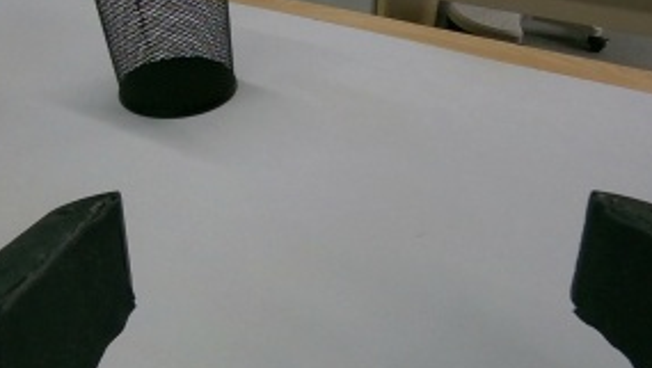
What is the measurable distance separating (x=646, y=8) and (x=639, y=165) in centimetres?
118.8

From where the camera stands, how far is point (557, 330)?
0.198 meters

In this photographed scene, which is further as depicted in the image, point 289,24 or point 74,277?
point 289,24

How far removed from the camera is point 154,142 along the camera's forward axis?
0.298 metres

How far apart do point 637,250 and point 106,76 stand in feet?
1.207

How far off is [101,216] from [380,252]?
16.4 centimetres

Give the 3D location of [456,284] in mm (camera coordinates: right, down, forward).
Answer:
(56, 43, 216)

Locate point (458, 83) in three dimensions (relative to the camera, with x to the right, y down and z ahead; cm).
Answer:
(9.7, -7.4, 36.7)

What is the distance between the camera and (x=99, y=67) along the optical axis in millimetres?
378

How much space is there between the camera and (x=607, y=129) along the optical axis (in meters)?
0.320

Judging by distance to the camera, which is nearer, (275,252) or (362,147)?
(275,252)

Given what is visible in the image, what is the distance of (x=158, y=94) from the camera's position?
31.0 cm

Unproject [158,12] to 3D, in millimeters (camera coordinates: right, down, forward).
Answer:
(-95, -98, 279)

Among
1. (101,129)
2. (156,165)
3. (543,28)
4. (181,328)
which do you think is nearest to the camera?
(181,328)

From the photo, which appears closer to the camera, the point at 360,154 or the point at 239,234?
the point at 239,234

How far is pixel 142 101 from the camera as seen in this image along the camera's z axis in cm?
31.5

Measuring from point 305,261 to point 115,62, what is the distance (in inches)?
7.46

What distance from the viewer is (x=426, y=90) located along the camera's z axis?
358 millimetres

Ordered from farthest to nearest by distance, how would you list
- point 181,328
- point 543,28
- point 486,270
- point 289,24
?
point 543,28, point 289,24, point 486,270, point 181,328

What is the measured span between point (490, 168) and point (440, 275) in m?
0.092

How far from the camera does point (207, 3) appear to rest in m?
0.293

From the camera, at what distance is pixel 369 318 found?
20.0 centimetres
